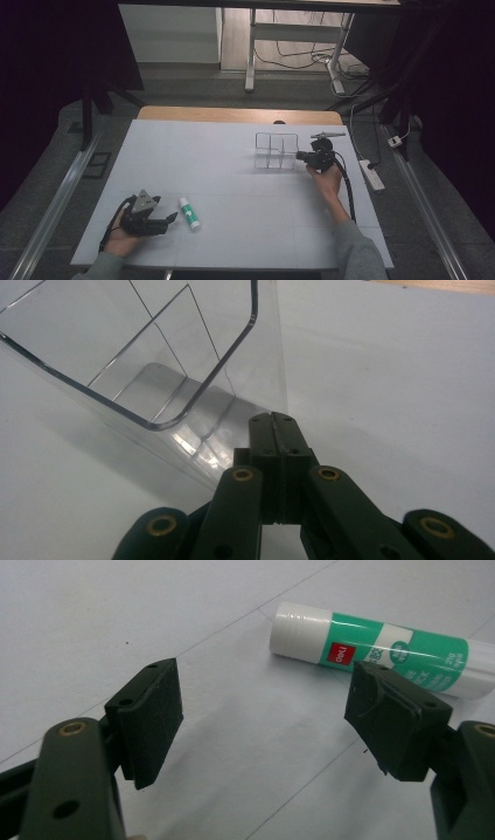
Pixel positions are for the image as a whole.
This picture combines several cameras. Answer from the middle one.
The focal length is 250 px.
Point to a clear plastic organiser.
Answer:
(145, 356)

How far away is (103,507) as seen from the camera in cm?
14.9

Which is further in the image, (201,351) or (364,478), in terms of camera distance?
(201,351)

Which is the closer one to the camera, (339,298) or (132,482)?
(132,482)

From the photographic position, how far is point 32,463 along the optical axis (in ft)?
0.583

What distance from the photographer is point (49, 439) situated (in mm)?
186

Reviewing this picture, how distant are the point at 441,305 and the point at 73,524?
0.279 meters

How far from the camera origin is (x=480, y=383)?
142mm

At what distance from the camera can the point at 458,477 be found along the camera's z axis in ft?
0.394

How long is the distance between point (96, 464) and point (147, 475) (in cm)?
4.0

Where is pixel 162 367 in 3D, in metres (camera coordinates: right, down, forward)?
(-0.066, -0.042, 0.200)

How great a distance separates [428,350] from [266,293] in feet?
0.438

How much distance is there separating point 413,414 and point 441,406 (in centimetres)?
1.6

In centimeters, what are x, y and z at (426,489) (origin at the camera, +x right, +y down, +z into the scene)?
(8.6, 3.3, 12.0)

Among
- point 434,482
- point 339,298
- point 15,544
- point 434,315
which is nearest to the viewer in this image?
point 434,482

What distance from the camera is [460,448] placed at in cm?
12.7

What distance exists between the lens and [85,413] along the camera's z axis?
0.191m

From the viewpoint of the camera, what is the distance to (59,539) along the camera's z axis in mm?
145
